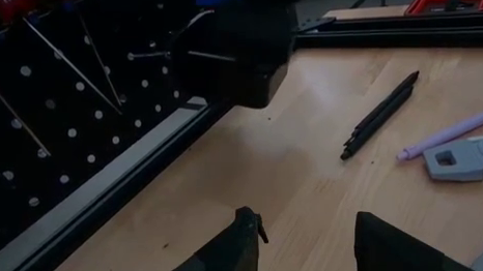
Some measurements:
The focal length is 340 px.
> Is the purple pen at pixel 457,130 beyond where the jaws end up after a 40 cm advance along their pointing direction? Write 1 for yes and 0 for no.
0
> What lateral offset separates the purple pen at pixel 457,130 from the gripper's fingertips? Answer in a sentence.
The sideways correction needed to align the end effector with the purple pen at pixel 457,130 is 16.3 cm right.
